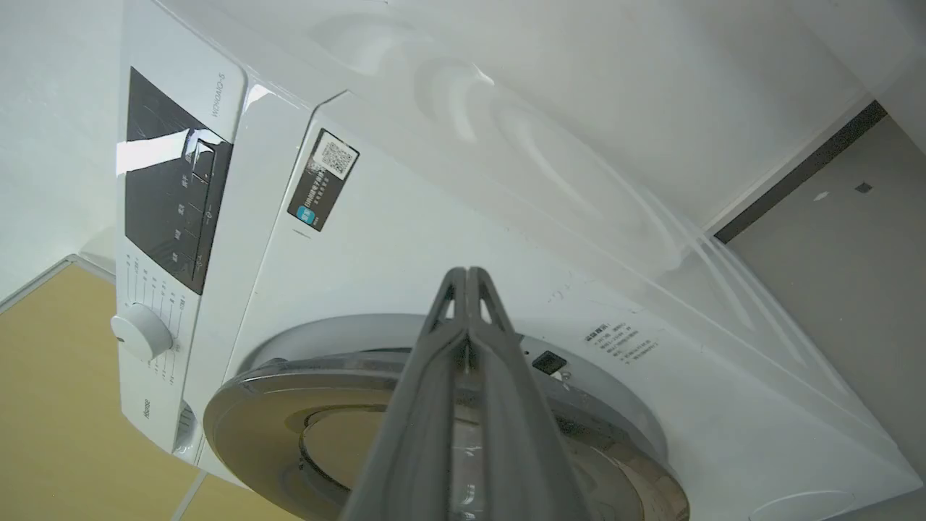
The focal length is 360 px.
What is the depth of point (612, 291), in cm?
23.6
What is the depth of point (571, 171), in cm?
42.2
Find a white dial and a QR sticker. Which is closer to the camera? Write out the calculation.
White dial: at (140, 332), depth ≈ 32.1 cm
QR sticker: at (323, 179), depth ≈ 21.7 cm
Comparison: 21.7 < 32.1
Closer: QR sticker
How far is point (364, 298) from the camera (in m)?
0.268
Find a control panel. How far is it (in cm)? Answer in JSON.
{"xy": [174, 195], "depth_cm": 24.9}
